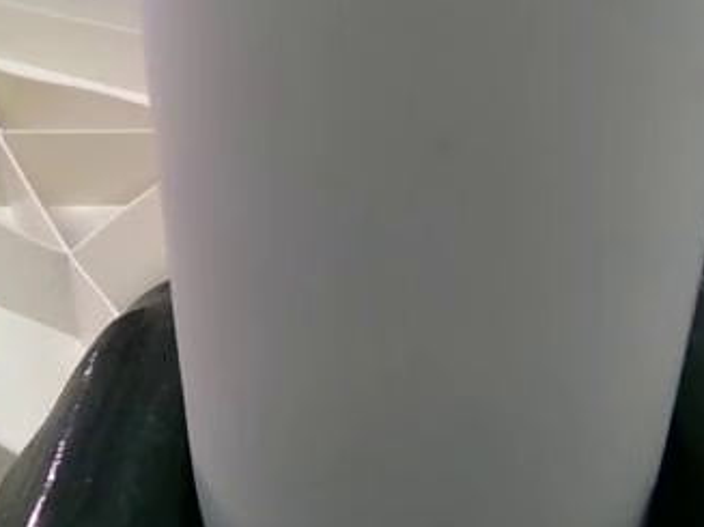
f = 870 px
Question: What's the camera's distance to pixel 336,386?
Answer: 55 mm

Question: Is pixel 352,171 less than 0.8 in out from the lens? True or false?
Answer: false

